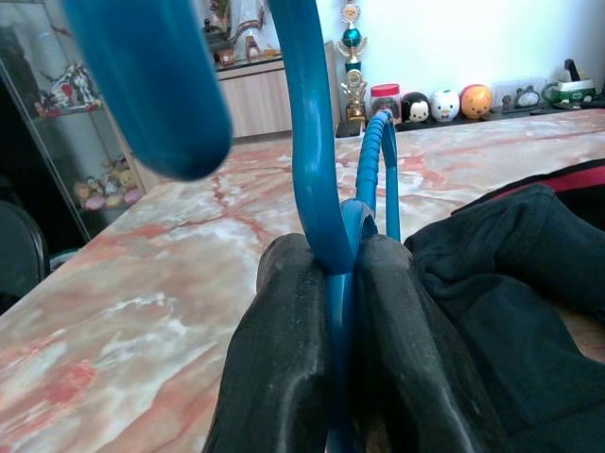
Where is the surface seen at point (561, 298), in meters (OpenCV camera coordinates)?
(0.171, 0.048, 0.252)

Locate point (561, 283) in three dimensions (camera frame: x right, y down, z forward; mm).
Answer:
(164, 37, 243)

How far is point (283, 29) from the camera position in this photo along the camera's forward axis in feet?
0.23

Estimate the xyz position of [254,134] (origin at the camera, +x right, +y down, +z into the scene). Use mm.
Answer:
(-127, -235, 980)

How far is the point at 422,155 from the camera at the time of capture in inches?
25.40

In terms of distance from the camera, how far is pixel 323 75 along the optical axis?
0.07 metres

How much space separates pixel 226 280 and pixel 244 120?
0.65m

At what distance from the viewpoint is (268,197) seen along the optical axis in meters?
0.59

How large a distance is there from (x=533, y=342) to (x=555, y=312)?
4.6cm

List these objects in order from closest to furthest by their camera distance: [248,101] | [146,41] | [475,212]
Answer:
[146,41] → [475,212] → [248,101]

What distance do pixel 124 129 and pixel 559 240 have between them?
257mm

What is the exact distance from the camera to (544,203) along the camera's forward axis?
25.0 cm

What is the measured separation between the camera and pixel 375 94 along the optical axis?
124.4 cm

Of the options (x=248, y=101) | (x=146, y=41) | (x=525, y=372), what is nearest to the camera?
(x=146, y=41)

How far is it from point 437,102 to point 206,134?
4.426 feet

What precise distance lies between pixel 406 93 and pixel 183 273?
1157mm

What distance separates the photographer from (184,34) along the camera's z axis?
69 mm

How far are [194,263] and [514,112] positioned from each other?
1.20 m

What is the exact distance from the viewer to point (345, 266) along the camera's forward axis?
0.08m

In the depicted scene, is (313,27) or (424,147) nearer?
(313,27)

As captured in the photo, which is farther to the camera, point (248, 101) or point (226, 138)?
point (248, 101)

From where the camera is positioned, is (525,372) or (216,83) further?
(525,372)

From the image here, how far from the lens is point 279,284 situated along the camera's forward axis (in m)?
0.07
